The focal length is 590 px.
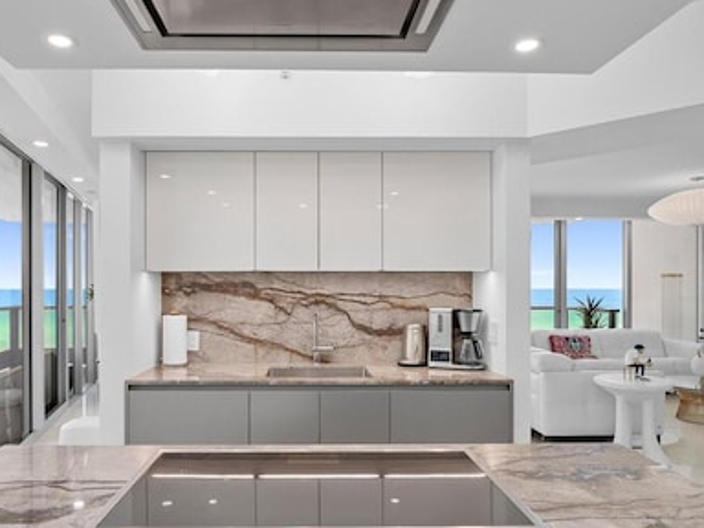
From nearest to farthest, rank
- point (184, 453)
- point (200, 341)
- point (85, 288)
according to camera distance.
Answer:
point (184, 453)
point (200, 341)
point (85, 288)

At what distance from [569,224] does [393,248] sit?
662cm

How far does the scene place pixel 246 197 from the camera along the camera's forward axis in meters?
3.56

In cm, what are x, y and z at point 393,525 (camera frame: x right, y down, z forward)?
(9, 57, 127)

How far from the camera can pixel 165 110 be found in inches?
127

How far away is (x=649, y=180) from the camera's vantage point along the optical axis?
287 inches

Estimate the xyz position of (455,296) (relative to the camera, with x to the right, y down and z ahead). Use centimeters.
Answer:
(68, 22, 399)

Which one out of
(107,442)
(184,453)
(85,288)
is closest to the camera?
(184,453)

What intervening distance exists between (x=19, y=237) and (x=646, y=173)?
6.50 metres

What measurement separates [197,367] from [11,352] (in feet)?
7.66

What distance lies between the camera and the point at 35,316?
208 inches

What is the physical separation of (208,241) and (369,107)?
123 cm

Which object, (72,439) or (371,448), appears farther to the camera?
(72,439)

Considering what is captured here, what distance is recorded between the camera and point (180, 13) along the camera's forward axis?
133cm

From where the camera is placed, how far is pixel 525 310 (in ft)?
11.5

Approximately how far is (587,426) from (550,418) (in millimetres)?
350

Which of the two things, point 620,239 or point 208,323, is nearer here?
point 208,323

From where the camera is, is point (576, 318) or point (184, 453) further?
point (576, 318)

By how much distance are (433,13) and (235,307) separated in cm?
276

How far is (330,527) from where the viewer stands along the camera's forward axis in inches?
48.2

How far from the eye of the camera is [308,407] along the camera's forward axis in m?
3.19

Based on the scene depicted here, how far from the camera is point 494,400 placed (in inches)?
131

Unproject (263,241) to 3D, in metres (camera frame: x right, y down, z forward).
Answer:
(-0.55, -0.14, 3.56)
